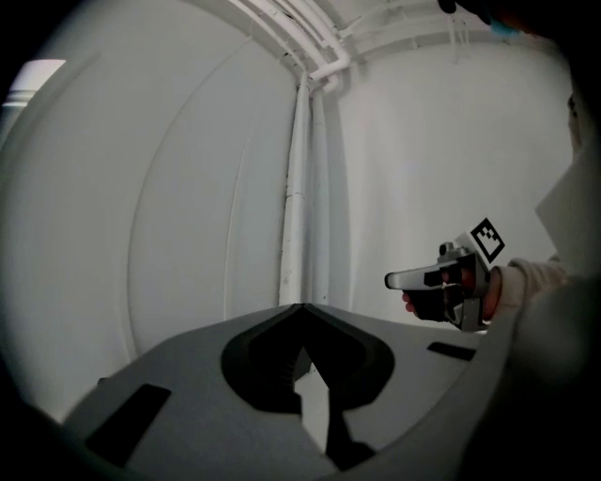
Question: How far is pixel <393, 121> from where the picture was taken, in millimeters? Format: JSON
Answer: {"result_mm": 798}

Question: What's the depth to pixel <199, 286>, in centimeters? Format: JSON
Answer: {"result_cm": 34.6}

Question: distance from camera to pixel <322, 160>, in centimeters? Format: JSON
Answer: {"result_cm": 82.8}

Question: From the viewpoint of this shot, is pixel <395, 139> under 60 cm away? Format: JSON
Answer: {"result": false}

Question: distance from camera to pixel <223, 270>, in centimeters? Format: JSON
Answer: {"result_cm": 40.8}

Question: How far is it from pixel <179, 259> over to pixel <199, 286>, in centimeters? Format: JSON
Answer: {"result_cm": 9.4}

